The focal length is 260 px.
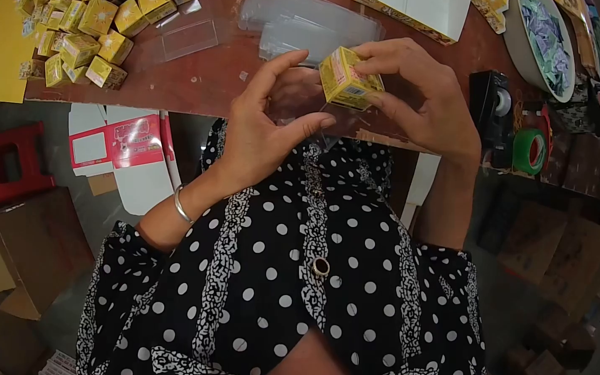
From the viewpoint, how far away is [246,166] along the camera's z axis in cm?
25.3

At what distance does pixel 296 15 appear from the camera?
32.8cm

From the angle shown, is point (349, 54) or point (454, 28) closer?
point (349, 54)

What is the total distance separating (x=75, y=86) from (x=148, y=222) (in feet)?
0.944

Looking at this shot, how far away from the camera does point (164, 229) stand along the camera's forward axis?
293 mm

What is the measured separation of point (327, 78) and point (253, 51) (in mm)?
179

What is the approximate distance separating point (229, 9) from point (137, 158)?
2.092 ft

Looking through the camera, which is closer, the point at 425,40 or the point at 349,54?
the point at 349,54

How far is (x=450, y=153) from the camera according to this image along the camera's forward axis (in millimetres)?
225

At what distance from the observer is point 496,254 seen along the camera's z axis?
4.212 feet

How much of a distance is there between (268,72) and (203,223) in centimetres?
15.7

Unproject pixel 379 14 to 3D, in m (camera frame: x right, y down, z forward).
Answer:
(0.140, -0.283, 0.350)

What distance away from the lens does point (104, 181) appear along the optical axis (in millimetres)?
764

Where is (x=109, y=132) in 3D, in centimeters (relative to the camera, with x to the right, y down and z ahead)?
(-64.1, -17.3, 69.4)

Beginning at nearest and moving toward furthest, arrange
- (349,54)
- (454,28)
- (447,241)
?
(349,54)
(447,241)
(454,28)

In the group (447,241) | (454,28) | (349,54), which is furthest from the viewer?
(454,28)

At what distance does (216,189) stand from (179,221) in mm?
74

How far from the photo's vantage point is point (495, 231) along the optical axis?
1198 mm

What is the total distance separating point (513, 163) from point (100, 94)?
2.846ft

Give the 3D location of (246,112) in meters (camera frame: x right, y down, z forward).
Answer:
(-0.049, -0.068, 0.225)

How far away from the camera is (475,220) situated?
1164 millimetres

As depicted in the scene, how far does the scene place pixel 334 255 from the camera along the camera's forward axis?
225mm
